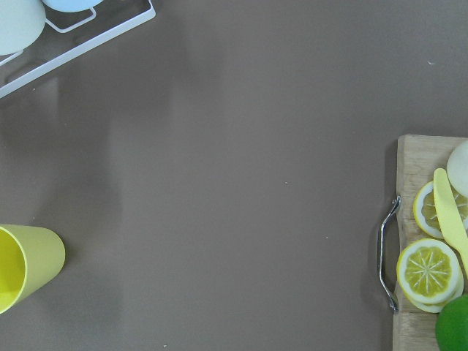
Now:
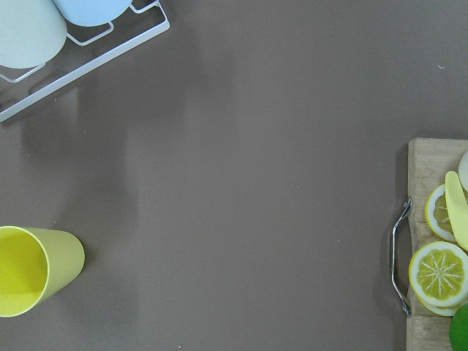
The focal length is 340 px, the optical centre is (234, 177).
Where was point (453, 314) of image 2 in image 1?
[440, 311]
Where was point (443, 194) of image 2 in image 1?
[431, 191]
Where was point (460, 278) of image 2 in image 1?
[447, 275]
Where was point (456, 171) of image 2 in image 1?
[445, 168]
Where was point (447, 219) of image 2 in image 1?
[434, 216]
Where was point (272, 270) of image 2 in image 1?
[260, 268]
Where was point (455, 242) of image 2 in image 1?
[443, 239]
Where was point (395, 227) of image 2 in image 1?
[383, 224]
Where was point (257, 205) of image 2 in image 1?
[245, 201]
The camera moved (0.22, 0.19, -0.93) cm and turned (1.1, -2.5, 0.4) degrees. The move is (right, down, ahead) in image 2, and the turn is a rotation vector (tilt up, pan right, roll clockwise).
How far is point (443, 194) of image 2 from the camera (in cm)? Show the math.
Match in image 1: (431, 191)
Lens distortion: small
With the camera's turn undone = (431, 191) rotated by (-1.1, 2.5, -0.4) degrees = (452, 197)
Shift in x = 452 - 443 = 9 px, too small to triangulate
Depth ≈ 33.1 cm
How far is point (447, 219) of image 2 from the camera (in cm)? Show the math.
Match in image 1: (434, 216)
Lens distortion: small
With the camera's turn undone = (434, 216) rotated by (-1.1, 2.5, -0.4) degrees = (455, 222)
Shift in x = 455 - 447 = 8 px, too small to triangulate
Depth ≈ 32.8 cm
